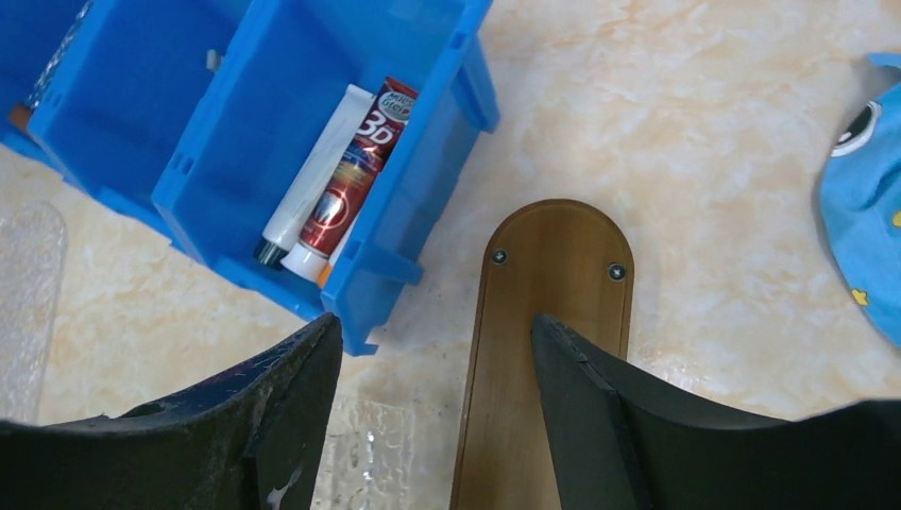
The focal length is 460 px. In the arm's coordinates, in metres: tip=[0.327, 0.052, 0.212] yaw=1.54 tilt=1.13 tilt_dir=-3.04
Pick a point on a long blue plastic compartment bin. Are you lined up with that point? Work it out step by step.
Long blue plastic compartment bin: at (123, 111)
Spot straight below the gripper: (513, 348)
Error right in the picture ≈ -0.321 m
Error up in the picture ≈ 0.202 m
Picture right, in the arm's axes = (cos(yaw), sin(yaw)) = (cos(1.54), sin(1.54)) = (0.031, 1.000)
Picture up, in the arm's axes = (-sin(yaw), cos(yaw)) = (-1.000, 0.031)
Move = error right × picture right + error up × picture up = -0.321 × (0.031, 1.000) + 0.202 × (-1.000, 0.031) = (-0.212, -0.315) m
Goal = tip + move = (0.327, 0.052) + (-0.212, -0.315) = (0.115, -0.263) m
Length of the move = √((-0.212)² + (-0.315)²) = 0.380 m
Lined up (within 0.02 m)? 0.380 ≥ 0.02, so no
